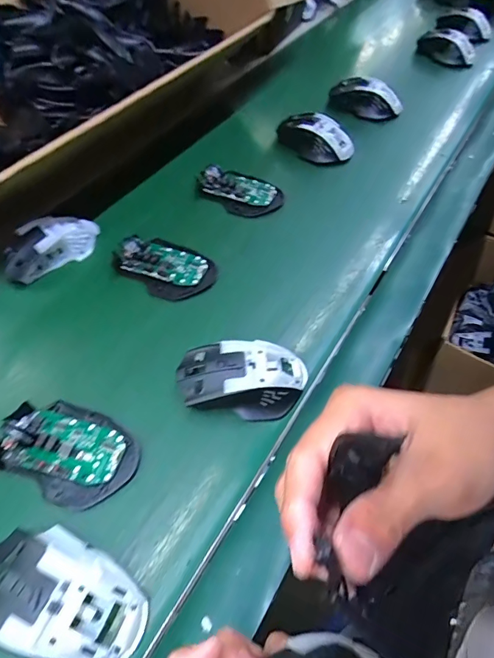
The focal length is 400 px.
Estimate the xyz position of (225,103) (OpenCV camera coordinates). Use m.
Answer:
(-0.042, -0.438, 0.766)

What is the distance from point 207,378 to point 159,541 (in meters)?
0.129

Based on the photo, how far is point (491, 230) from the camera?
0.976 meters

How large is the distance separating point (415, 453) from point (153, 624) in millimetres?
231

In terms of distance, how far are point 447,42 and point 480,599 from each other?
889 millimetres

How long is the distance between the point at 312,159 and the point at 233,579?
0.515 metres

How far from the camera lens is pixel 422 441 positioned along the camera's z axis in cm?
18.4

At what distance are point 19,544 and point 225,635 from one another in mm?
164

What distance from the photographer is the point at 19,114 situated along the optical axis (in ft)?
1.645

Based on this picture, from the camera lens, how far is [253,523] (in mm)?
312

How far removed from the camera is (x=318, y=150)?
552mm

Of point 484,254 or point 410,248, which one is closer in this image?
point 410,248

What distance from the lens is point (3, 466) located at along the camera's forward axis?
1.059 ft

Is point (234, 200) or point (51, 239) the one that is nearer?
point (51, 239)

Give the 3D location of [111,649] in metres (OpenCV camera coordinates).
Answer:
(-0.086, 0.203, 0.255)

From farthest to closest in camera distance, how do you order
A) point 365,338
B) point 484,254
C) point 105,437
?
1. point 484,254
2. point 365,338
3. point 105,437

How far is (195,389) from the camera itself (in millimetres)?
347

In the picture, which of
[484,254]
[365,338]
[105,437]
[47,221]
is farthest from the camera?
[484,254]

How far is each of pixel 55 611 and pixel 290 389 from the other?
0.224 meters

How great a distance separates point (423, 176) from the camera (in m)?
0.577

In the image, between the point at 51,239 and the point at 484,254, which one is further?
the point at 484,254

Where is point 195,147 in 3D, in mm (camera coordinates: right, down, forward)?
(-85, -299, 651)

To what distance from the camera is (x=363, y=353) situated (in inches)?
15.55
